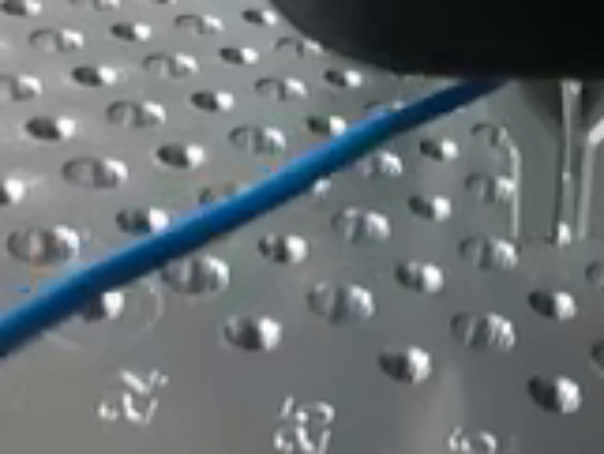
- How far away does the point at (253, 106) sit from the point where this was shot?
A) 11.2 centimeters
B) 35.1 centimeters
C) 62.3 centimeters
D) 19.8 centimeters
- D) 19.8 centimeters
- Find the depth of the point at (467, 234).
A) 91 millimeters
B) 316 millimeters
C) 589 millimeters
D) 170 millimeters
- D) 170 millimeters
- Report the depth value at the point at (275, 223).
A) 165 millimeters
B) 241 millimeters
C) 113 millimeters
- A) 165 millimeters
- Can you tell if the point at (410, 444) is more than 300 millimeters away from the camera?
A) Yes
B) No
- B) No
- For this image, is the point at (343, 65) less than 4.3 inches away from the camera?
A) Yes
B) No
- B) No
